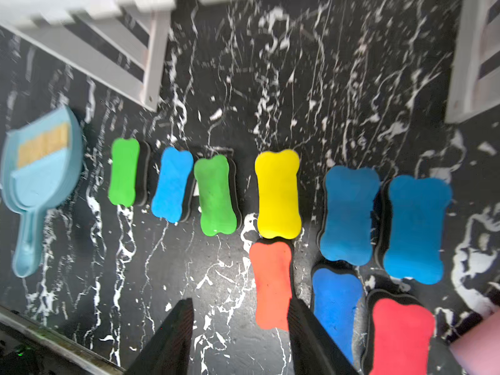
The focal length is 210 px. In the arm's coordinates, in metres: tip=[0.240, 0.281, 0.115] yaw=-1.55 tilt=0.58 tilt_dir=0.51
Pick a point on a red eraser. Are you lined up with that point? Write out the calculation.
Red eraser: pixel (270, 257)
Going straight down, the gripper lands at: (274, 256)
Error right in the image ~ -0.004 m
Error up in the image ~ -0.001 m
Image right, in the arm's axes = (cos(yaw), sin(yaw)) = (cos(-1.55), sin(-1.55)) = (0.021, -1.000)
Image up, in the arm's axes = (-sin(yaw), cos(yaw)) = (1.000, 0.021)
Move = error right * image right + error up * image up = -0.004 * (0.021, -1.000) + (-0.001) * (1.000, 0.021) = (-0.001, 0.004) m
New position = tip + move = (0.240, 0.281) + (-0.001, 0.004) = (0.239, 0.285) m
Length of the move = sqrt((-0.001)**2 + 0.004**2) = 0.004 m
Lined up (within 0.02 m)? 0.004 < 0.02, so yes
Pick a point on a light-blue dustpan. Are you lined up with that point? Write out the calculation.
Light-blue dustpan: pixel (38, 185)
Going straight down, the gripper lands at: (274, 256)
Error right in the image ~ -0.318 m
Error up in the image ~ 0.063 m
Image right, in the arm's axes = (cos(yaw), sin(yaw)) = (cos(-1.55), sin(-1.55)) = (0.021, -1.000)
Image up, in the arm's axes = (-sin(yaw), cos(yaw)) = (1.000, 0.021)
Move = error right * image right + error up * image up = -0.318 * (0.021, -1.000) + 0.063 * (1.000, 0.021) = (0.056, 0.319) m
New position = tip + move = (0.240, 0.281) + (0.056, 0.319) = (0.296, 0.600) m
Length of the move = sqrt(0.056**2 + 0.319**2) = 0.324 m
Lined up (within 0.02 m)? 0.324 >= 0.02, so no
